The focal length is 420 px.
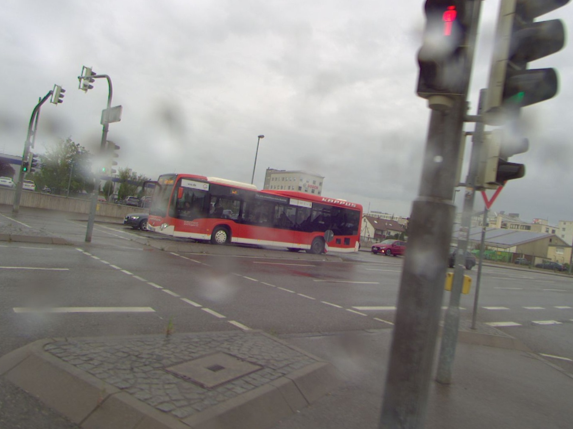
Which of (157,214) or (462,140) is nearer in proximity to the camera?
(462,140)

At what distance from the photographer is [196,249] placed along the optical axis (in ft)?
50.4

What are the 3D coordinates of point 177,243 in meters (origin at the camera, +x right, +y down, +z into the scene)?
(-4.15, 1.08, 16.20)

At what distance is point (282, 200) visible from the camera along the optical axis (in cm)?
2142

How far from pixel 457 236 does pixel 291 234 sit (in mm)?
19338

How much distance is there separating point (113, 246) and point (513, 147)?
12.4m

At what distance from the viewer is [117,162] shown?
1448cm

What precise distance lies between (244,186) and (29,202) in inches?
588

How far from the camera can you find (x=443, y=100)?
234cm

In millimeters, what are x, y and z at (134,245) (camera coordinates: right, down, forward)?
(-5306, 1062, 14804)

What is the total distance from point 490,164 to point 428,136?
2561 millimetres

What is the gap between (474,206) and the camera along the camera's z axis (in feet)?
15.1

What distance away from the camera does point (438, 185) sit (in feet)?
8.17

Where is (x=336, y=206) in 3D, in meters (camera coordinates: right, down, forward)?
(2.88, -0.44, 23.71)

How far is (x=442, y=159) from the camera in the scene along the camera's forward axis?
2549mm

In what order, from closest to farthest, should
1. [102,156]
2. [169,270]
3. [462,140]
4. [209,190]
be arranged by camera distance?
[462,140] → [169,270] → [102,156] → [209,190]

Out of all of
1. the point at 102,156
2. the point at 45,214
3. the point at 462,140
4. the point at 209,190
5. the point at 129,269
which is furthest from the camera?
the point at 45,214

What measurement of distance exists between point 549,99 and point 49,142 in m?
91.6

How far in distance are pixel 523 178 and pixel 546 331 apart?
7.36 meters

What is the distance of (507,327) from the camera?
9492 millimetres

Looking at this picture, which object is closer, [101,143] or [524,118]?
[524,118]

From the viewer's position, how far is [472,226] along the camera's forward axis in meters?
4.67
